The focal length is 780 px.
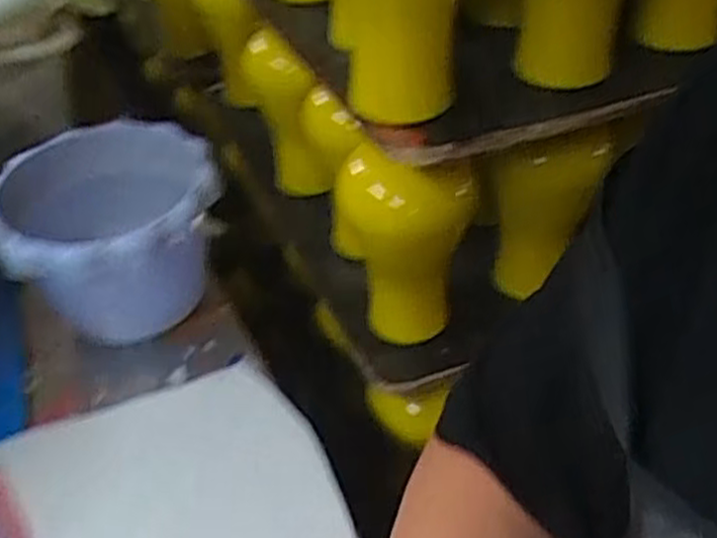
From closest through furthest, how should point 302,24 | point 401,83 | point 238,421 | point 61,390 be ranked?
point 238,421
point 61,390
point 302,24
point 401,83

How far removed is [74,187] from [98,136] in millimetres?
56

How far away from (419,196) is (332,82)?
0.526 ft

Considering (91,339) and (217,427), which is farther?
(91,339)

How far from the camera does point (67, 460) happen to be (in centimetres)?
49.1

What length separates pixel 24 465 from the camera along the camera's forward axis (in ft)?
1.60

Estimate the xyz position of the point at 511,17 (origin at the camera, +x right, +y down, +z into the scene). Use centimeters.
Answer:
(11.0, -18.1, 55.6)

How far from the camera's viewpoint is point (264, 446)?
0.50m

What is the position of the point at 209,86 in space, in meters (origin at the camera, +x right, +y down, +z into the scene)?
(-0.225, -0.276, 1.182)

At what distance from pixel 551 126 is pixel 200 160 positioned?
244 mm

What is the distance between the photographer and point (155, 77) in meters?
1.19

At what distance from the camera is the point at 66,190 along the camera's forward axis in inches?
24.30

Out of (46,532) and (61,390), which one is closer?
(46,532)

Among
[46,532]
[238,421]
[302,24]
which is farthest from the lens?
[302,24]

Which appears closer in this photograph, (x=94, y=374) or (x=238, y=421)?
(x=238, y=421)

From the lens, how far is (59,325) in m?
0.60

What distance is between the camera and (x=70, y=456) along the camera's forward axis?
49.2 centimetres

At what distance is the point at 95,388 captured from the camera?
56.7 cm

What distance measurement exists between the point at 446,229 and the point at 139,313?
0.23m

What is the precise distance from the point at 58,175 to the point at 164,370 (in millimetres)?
175

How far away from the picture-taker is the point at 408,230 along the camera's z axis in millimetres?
571

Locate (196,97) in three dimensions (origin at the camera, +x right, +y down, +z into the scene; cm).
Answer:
(-25.3, -26.8, 122.2)

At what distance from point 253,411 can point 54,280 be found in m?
0.15
